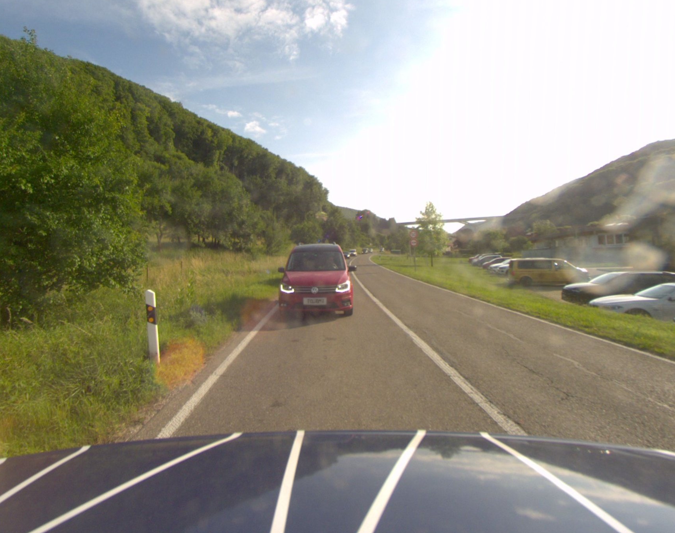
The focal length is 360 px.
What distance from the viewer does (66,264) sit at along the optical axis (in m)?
7.37

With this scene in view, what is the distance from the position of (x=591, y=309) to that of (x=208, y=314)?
38.8 ft

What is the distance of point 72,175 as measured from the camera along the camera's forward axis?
734 cm

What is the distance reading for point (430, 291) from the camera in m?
14.7

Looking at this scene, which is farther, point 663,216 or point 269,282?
point 663,216

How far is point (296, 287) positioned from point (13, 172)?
606cm

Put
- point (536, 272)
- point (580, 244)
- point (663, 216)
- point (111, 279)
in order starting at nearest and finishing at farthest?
point (111, 279), point (536, 272), point (663, 216), point (580, 244)

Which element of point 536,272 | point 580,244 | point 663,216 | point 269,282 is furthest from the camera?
point 580,244

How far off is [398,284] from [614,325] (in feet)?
29.7

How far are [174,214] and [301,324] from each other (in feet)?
84.8

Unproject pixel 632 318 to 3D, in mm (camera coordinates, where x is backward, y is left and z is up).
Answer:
(-12647, -9339, -1641)

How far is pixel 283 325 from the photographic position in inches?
324

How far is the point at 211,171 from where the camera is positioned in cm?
3396

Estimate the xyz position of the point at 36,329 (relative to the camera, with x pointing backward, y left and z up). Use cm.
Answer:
(-746, 683, -143)

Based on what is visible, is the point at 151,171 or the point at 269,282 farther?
the point at 151,171

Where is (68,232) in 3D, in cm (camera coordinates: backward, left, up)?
(-688, 564, 70)

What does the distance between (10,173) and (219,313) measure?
5018 millimetres

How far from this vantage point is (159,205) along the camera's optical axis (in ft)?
84.0

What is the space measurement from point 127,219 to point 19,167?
7.36ft

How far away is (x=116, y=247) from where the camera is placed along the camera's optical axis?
847 centimetres

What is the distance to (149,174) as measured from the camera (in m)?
27.2

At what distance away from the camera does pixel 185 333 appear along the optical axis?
6.77 m

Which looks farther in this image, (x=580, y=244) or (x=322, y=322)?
(x=580, y=244)
